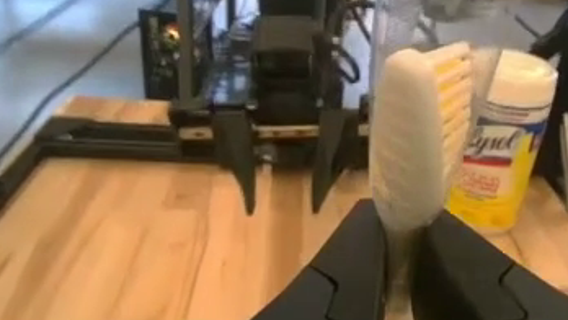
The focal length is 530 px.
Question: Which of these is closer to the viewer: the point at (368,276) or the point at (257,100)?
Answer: the point at (368,276)

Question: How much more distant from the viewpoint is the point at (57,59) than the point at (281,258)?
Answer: about 2725 mm

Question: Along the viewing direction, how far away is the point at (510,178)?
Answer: about 597 mm

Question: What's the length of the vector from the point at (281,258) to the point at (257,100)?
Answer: about 246 mm

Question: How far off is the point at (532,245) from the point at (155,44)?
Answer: about 2306 mm

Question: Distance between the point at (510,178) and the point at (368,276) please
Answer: about 584 mm

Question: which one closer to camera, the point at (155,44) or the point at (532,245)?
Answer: the point at (532,245)

